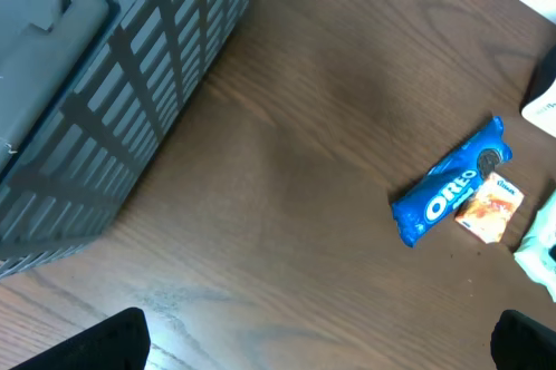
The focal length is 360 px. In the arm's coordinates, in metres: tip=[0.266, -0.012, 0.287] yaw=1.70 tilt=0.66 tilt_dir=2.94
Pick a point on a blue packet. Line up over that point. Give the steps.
Blue packet: pixel (453, 178)
Spot straight below the gripper: (245, 276)
Error right in the image ~ 0.225 m
Error up in the image ~ 0.112 m
Image right, in the arm's axes = (cos(yaw), sin(yaw)) = (cos(1.70), sin(1.70)) = (-0.129, 0.992)
Image up, in the arm's axes = (-sin(yaw), cos(yaw)) = (-0.992, -0.129)
Move = error right * image right + error up * image up = 0.225 * (-0.129, 0.992) + 0.112 * (-0.992, -0.129) = (-0.140, 0.209) m
Target = tip + move = (0.266, -0.012) + (-0.140, 0.209) = (0.126, 0.197) m
Length of the move = sqrt((-0.140)**2 + 0.209**2) = 0.252 m
Lined up before moving (within 0.02 m)? 0.252 >= 0.02, so no
